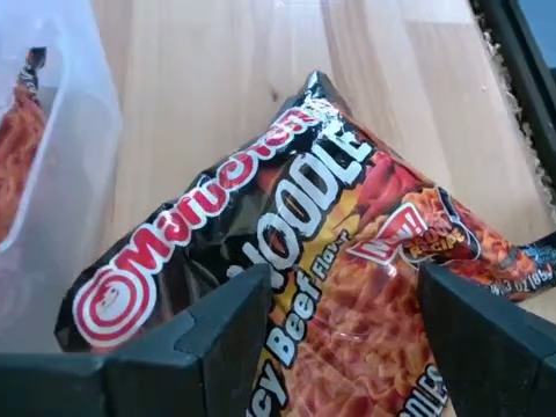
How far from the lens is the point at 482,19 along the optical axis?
216mm

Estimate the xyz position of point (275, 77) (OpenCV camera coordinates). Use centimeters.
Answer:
(-0.1, -6.3, 17.9)

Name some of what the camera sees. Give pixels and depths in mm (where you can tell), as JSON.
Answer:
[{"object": "clear tub", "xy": [13, 174]}, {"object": "dark packet", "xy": [315, 232], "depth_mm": 109}]

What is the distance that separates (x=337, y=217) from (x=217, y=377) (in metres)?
0.06

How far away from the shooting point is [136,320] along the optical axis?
0.10 meters

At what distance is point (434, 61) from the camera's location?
19.6 centimetres

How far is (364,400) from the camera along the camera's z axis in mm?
97

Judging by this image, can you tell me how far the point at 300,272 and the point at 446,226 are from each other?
45mm

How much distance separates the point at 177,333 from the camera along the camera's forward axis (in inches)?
2.63

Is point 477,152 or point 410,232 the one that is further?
point 477,152

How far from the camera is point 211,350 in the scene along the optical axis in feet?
0.21

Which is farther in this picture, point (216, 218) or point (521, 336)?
point (216, 218)

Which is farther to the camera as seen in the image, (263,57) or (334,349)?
(263,57)

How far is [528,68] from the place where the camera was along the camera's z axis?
197 mm

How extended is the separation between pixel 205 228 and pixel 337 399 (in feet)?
0.20

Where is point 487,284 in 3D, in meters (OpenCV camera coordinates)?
(0.064, 0.023, 0.109)

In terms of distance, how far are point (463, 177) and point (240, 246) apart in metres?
0.12

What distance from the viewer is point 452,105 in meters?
0.18
